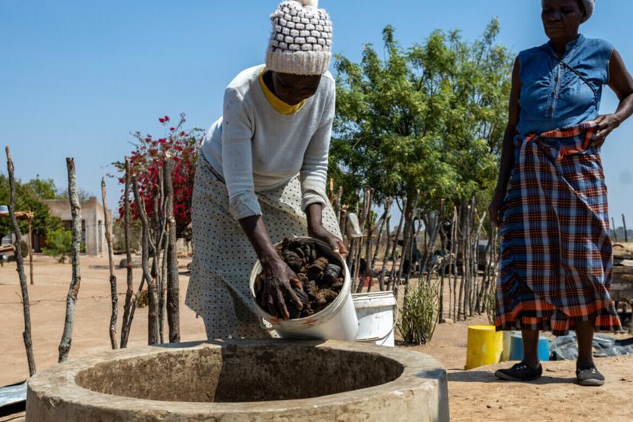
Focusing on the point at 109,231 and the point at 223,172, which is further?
the point at 109,231

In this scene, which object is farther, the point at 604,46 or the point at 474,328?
the point at 474,328

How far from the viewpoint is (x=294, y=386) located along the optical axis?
10.1 ft

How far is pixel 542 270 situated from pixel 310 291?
1233mm

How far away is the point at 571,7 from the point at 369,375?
1917 mm

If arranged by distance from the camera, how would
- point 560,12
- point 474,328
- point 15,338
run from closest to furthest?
point 560,12 < point 474,328 < point 15,338

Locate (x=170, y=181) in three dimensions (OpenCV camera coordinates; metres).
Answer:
(-0.96, -0.19, 4.97)

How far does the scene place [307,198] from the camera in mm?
3365

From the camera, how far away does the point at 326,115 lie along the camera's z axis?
3.26 metres

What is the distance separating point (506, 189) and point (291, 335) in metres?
1.38

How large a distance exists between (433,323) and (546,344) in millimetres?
3256

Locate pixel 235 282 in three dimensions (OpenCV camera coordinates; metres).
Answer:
(-0.37, 0.32, 3.38)

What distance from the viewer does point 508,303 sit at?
3.68 m

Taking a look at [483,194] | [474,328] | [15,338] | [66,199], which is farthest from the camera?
[66,199]

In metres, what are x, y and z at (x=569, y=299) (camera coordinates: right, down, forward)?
(1.18, 0.41, 3.51)

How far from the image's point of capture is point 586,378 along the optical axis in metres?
3.58

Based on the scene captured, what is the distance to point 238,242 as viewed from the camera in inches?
134

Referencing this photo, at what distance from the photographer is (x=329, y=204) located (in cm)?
367

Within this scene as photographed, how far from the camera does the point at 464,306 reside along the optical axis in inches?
388

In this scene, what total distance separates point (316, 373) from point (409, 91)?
14.7 m

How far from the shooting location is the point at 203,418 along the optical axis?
6.67ft

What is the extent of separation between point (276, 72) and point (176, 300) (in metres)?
2.21

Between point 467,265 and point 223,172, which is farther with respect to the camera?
point 467,265
